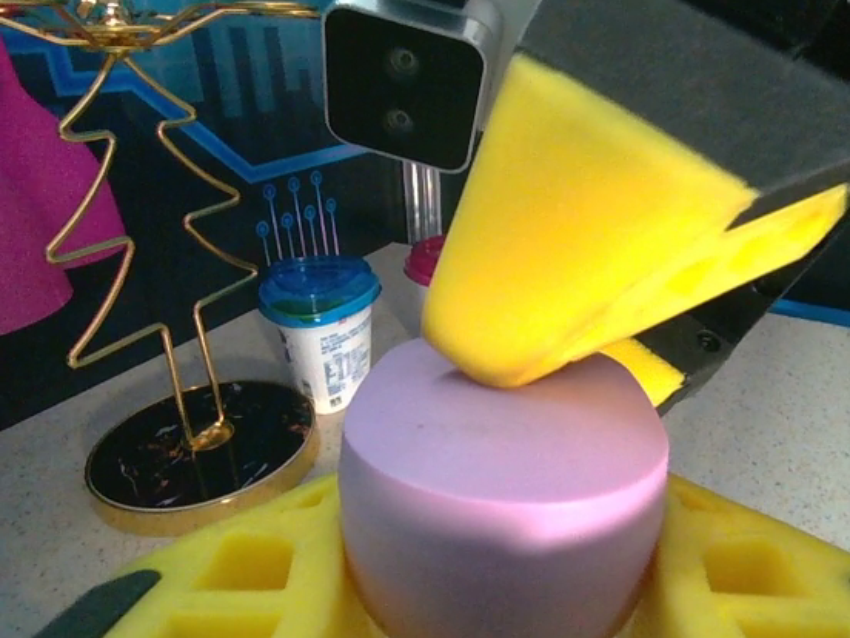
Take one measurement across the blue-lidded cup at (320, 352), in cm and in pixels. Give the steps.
True span ≈ 12.8 cm
Opposite edges: (320, 256), (320, 412)
Span in the image = 412 - 256 = 156 px
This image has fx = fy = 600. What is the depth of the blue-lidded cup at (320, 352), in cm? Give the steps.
Distance from the camera = focal length * true span / span in the image = 600 * 12.8 / 156 = 49.2 cm
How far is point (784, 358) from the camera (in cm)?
56.8
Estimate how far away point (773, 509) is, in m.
0.390
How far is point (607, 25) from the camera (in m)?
0.076
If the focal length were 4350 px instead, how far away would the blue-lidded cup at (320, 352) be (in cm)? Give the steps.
Distance from the camera = focal length * true span / span in the image = 4350 * 12.8 / 156 = 356.9 cm
